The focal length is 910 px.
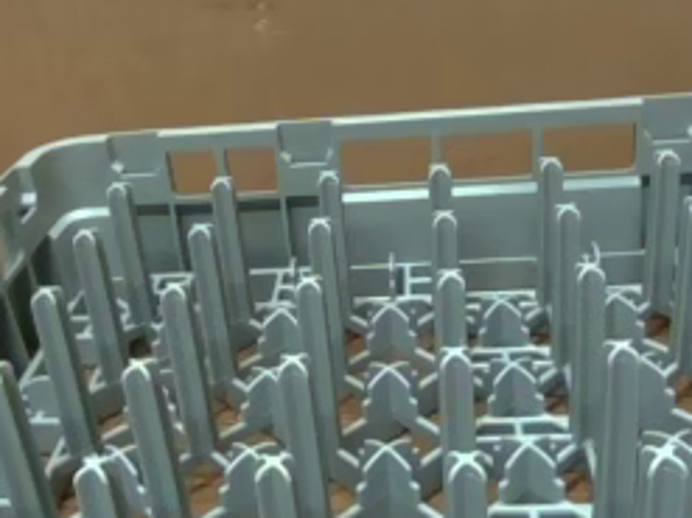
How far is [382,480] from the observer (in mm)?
339

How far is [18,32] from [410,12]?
26.1cm

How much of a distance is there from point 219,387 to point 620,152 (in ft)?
0.906

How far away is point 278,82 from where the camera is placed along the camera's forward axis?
23.30 inches

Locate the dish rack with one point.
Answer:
(547, 474)

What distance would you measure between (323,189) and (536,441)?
0.590 ft

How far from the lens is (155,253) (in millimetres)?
497

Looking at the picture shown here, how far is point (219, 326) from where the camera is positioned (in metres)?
0.428

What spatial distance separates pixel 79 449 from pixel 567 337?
0.221m

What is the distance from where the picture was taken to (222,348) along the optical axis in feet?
1.400

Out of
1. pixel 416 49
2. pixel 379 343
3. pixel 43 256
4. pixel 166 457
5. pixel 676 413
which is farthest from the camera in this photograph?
pixel 416 49

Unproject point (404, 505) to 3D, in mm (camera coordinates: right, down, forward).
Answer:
(21, 91, 338)

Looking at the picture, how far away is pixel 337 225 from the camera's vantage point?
18.58 inches

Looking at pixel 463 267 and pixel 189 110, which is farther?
pixel 189 110

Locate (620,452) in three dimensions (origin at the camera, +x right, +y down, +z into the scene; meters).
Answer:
(0.093, 0.065, 0.312)

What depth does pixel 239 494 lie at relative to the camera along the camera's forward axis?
342mm

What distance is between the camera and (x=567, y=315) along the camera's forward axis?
1.371 feet

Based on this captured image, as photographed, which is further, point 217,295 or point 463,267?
point 463,267
